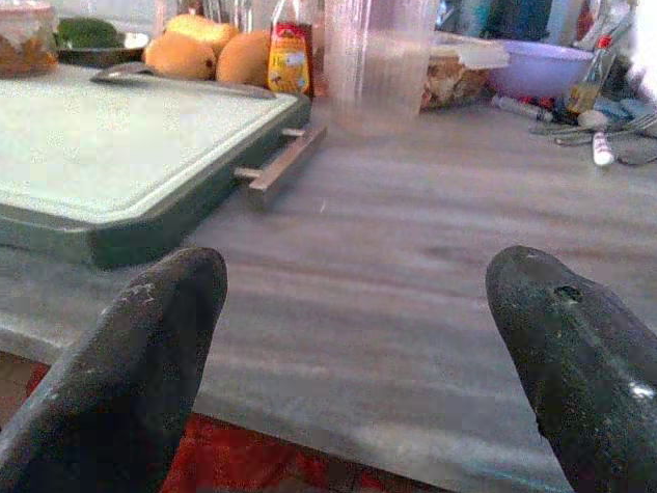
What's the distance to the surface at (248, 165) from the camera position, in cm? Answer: About 28.1 cm
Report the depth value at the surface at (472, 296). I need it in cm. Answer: About 19.2 cm
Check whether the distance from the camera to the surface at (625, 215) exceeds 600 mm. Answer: Nope
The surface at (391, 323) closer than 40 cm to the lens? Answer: Yep
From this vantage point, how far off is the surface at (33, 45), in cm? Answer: About 39.4 cm
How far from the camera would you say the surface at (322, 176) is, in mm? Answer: About 290 mm
